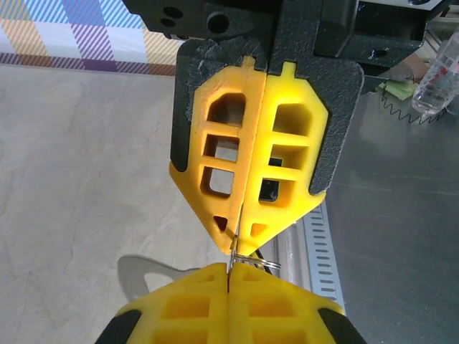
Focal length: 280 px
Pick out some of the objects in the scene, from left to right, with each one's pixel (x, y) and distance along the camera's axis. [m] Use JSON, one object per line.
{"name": "checkered cloth", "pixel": [77, 34], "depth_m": 0.694}
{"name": "perforated metal strip", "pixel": [323, 273], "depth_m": 0.393}
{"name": "black spiral wire", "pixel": [384, 101], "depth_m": 0.644}
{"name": "clear plastic bottle", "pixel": [440, 84], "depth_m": 0.571}

